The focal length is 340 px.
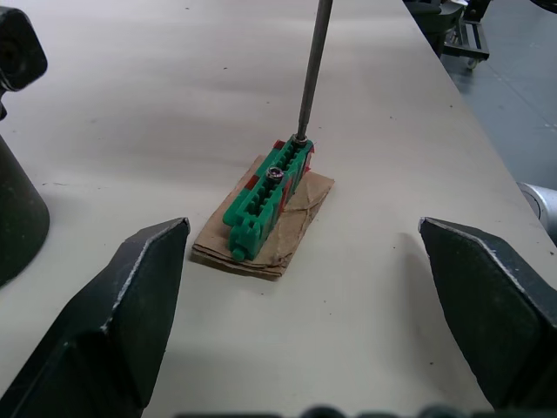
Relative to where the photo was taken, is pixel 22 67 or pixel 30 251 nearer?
pixel 22 67

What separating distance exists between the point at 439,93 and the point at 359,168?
0.082 meters

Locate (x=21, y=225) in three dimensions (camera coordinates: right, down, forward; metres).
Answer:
(-0.067, 0.005, 0.089)

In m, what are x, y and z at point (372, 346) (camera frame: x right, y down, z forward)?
(0.024, 0.035, 0.086)

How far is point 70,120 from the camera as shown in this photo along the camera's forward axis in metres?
0.140

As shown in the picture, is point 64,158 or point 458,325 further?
point 64,158

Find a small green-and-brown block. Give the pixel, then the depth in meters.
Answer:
[265, 205], 0.099 meters

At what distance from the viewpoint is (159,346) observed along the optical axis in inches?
3.08

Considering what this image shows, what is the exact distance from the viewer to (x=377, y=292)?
0.097 meters

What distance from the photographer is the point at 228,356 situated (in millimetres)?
82

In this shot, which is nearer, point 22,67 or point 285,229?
point 22,67

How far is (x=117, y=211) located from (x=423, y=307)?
97 millimetres

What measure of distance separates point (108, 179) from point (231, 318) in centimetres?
6.8

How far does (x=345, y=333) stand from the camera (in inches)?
3.47

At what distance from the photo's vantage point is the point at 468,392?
0.263 feet

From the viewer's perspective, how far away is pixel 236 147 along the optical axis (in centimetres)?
13.6

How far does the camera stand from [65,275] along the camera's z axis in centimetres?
9.4

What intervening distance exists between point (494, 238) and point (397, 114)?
0.324 ft
